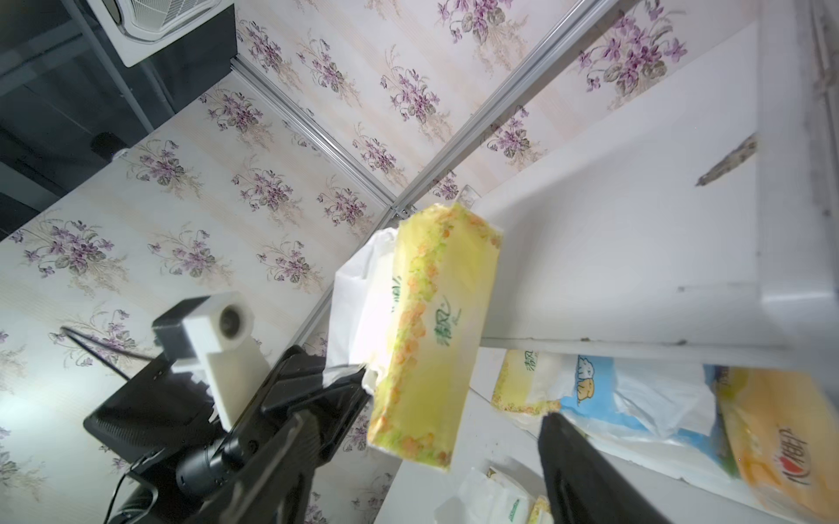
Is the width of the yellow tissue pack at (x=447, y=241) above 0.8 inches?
yes
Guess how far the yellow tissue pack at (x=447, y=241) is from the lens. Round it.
6 inches
